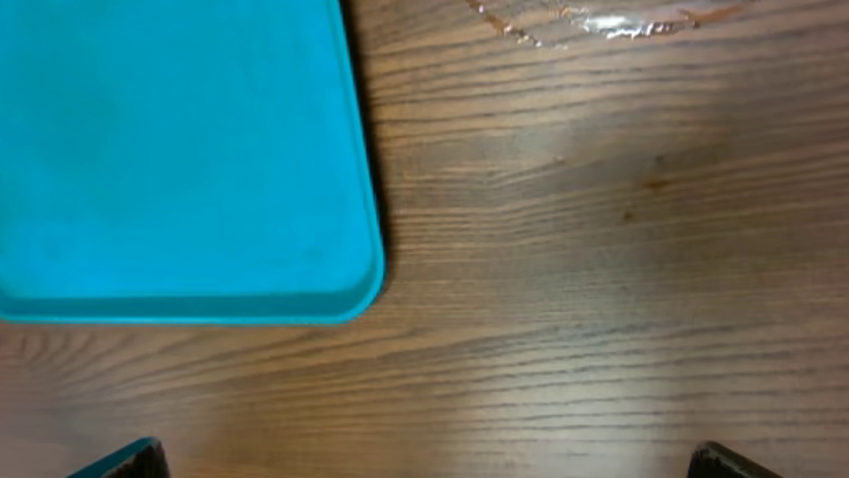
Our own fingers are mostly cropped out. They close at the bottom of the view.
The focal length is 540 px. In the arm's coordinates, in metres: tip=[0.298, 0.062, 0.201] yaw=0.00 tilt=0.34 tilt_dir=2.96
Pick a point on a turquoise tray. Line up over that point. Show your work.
Turquoise tray: at (133, 131)
Spot straight below the gripper: (559, 202)
Offset right in the image ≈ -0.279 m
Offset up in the image ≈ 0.025 m
Image right, in the arm's axes = (cos(yaw), sin(yaw)) = (cos(0.00), sin(0.00)) = (1.000, 0.000)
Image up, in the arm's axes = (-sin(yaw), cos(yaw)) = (0.000, 1.000)
Move = offset right × image right + offset up × image up = -0.279 × (1.000, 0.000) + 0.025 × (0.000, 1.000) = (-0.279, 0.025) m
Goal = tip + move = (0.298, 0.062) + (-0.279, 0.025) = (0.019, 0.087) m
Distance to move = √((-0.279)² + 0.025²) = 0.280 m
Lined up to begin with (within 0.02 m)? 0.280 ≥ 0.02, so no
